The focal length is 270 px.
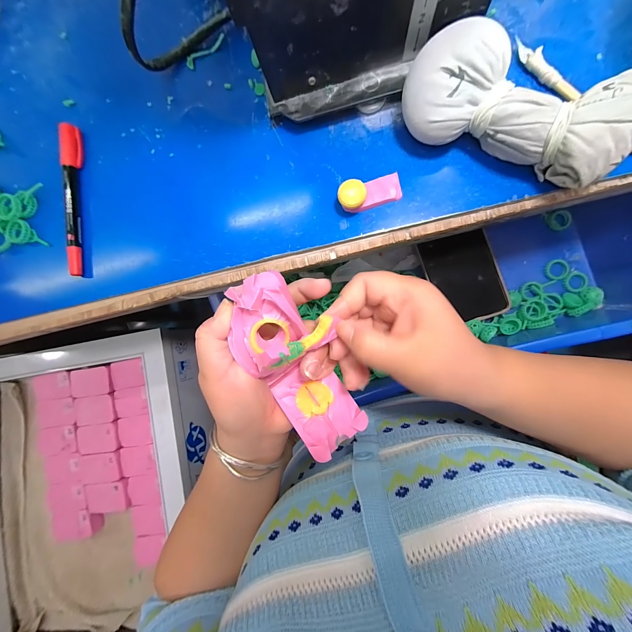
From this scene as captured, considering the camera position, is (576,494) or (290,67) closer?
(576,494)

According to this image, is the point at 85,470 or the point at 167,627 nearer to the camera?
the point at 167,627

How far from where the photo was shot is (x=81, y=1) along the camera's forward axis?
254mm

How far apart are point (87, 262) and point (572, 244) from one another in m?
0.514

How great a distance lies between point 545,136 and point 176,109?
11.25 inches

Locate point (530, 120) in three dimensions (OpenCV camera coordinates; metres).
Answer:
(0.129, -0.118, 0.160)

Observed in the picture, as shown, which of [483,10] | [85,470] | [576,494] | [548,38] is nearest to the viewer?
[576,494]

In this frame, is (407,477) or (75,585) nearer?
(407,477)

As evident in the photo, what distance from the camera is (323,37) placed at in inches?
6.61

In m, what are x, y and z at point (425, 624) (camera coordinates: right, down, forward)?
(0.054, 0.153, 0.132)

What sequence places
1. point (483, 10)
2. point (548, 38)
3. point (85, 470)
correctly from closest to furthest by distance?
point (483, 10) < point (548, 38) < point (85, 470)

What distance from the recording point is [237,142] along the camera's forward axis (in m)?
0.229

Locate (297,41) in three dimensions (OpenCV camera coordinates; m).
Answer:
(-0.012, -0.171, 0.166)

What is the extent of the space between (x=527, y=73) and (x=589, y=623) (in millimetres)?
314

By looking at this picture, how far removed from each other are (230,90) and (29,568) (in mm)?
813

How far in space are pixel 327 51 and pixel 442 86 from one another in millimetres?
79

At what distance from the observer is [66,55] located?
0.258 metres

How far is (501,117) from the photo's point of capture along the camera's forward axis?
6.53 inches

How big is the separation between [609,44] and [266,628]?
1.405 ft

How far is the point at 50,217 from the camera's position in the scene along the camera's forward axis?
10.40 inches

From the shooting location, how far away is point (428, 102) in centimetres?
16.9

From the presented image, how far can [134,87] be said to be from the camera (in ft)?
0.807

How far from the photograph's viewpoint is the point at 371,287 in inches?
6.66
